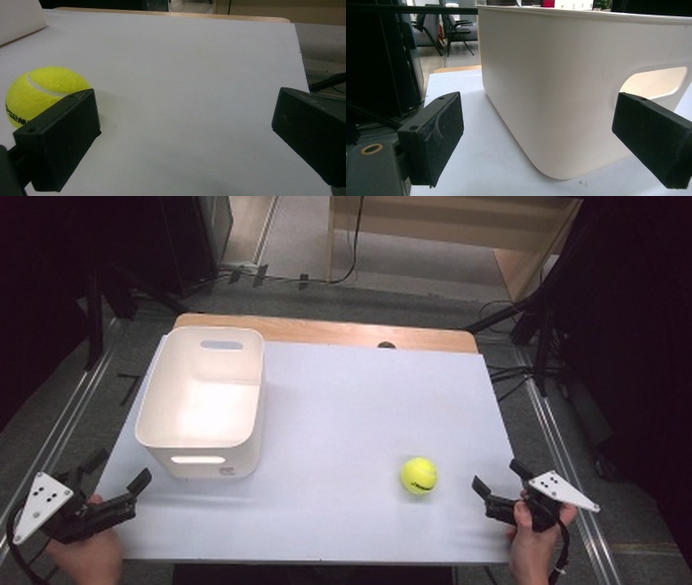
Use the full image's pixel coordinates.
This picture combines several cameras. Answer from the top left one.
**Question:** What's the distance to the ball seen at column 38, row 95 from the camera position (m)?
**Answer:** 0.132m

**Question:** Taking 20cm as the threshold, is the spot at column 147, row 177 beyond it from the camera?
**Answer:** no

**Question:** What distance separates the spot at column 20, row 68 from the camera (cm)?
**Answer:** 28.7cm

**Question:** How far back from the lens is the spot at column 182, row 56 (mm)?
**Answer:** 275mm

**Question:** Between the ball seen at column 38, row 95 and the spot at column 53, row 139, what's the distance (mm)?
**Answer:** 94mm

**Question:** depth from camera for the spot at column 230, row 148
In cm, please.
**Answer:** 14.8cm

